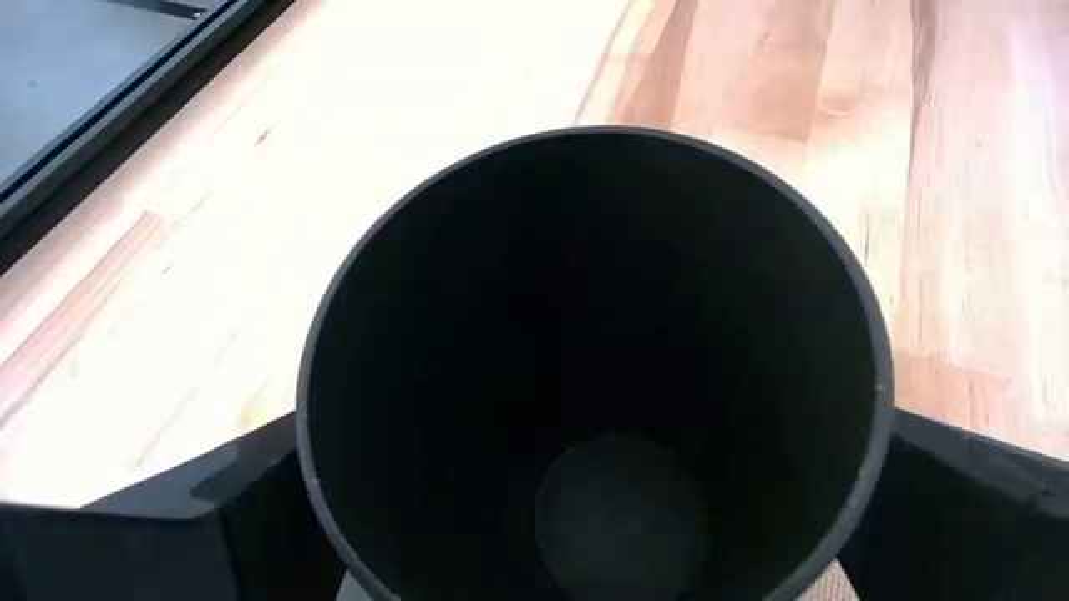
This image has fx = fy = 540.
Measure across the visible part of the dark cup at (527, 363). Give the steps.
Actual size ≈ 7.8 cm
Edge pixels: (303, 363), (889, 363)
Size in the image = 889 − 303 = 586 px
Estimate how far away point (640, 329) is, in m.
0.13
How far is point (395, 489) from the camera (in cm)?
9.0
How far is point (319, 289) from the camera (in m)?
0.24
